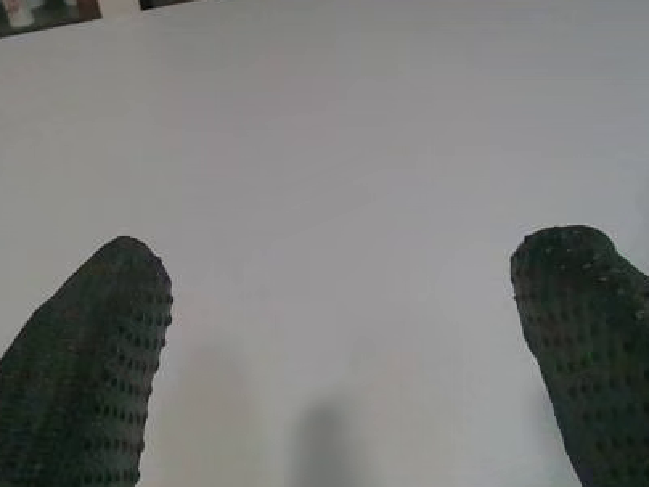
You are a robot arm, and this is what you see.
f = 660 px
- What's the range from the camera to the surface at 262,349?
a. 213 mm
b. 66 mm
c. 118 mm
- a.
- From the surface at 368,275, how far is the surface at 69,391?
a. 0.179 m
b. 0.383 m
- a.
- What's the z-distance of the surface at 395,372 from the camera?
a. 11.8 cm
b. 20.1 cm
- b.
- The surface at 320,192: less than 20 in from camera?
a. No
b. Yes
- b.
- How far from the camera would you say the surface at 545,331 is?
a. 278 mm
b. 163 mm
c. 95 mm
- c.
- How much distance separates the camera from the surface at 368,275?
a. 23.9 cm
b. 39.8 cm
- a.
